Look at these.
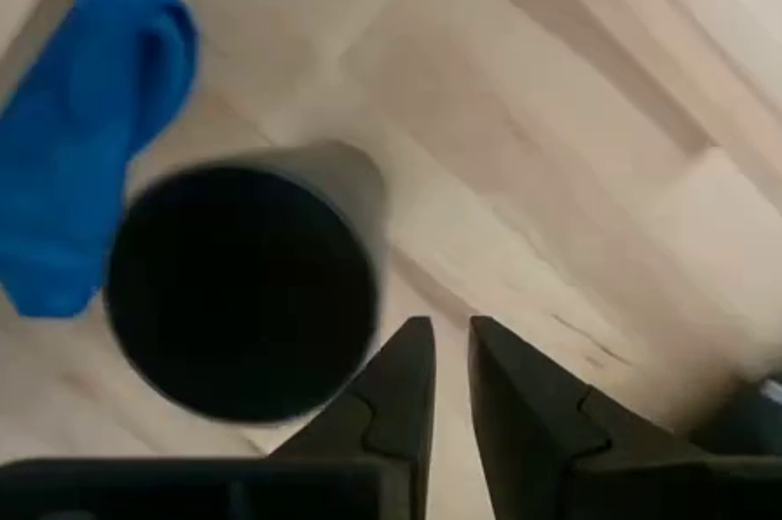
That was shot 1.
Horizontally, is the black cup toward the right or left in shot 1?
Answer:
left
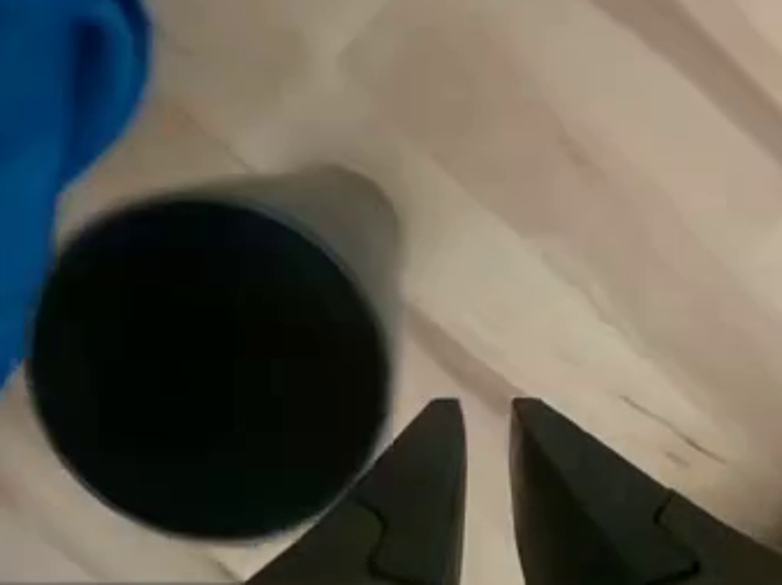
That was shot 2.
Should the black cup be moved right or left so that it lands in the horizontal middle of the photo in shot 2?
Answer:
right
